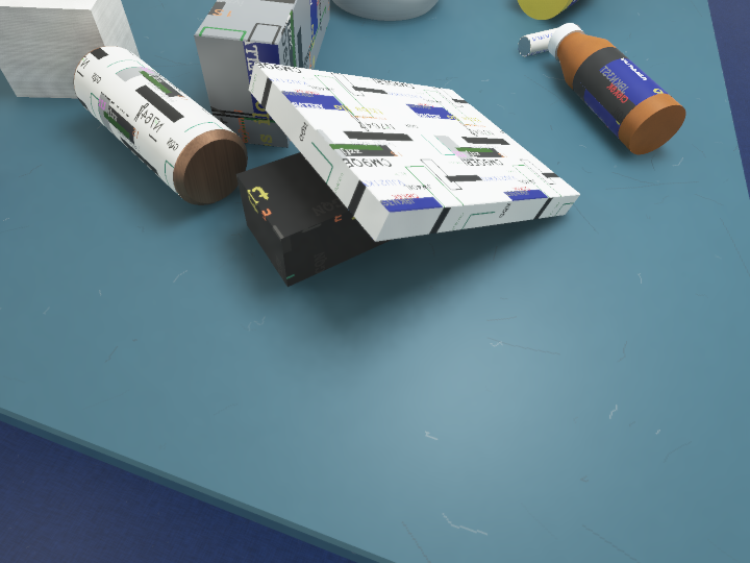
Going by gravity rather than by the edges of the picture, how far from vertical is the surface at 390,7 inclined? 16°
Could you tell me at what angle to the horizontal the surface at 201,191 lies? 90°
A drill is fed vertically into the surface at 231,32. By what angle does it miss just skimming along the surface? 89°
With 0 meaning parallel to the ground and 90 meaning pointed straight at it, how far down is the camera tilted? 53°
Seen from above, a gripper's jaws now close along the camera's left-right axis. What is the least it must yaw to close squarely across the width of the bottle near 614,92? 22°
